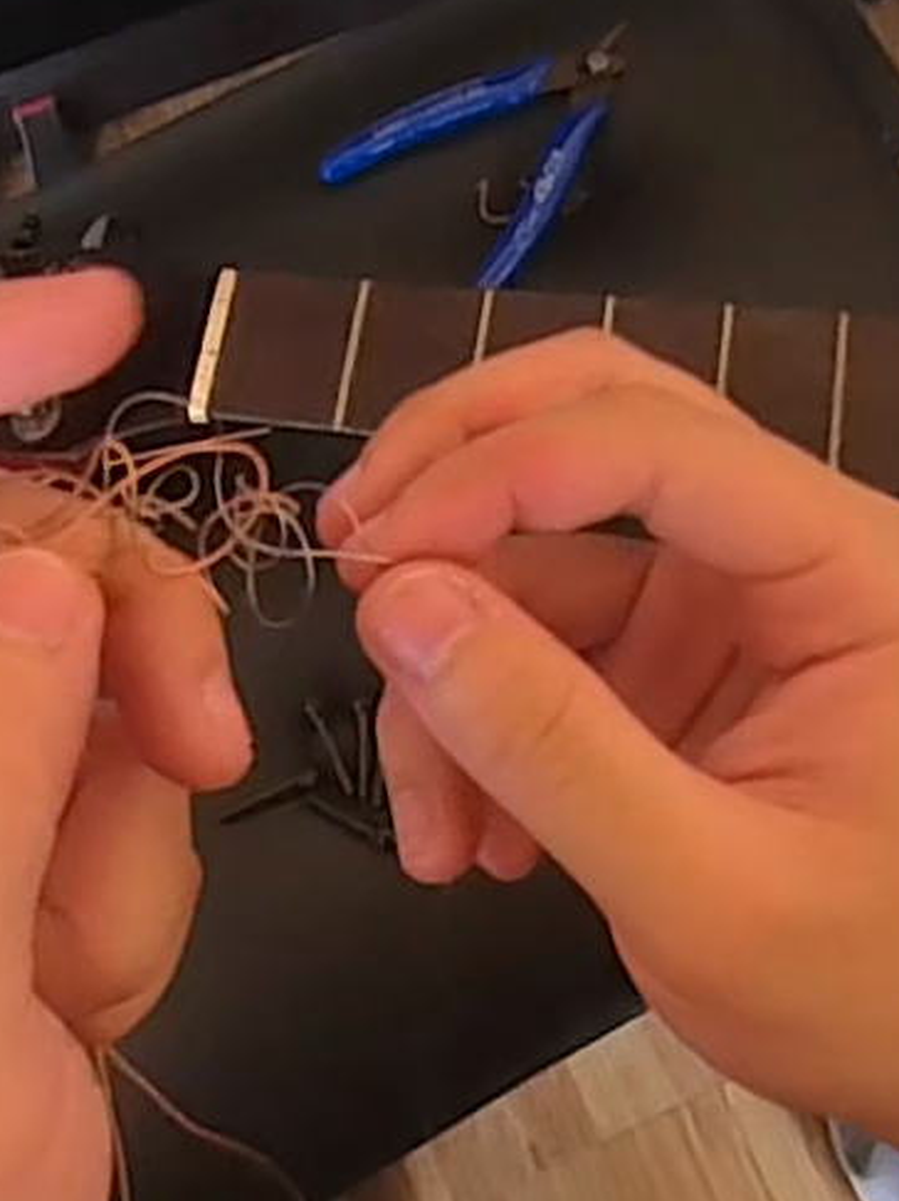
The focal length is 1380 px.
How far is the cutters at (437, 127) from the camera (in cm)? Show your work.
Edge pixels: (622, 61), (477, 284)
Real span ≈ 9.2 cm
Apparent span = √((622 - 477)² + (284 - 61)²) = 266 px
Distance = focal length · real span / apparent span = 1380 · 9.2 / 266 = 47.7 cm
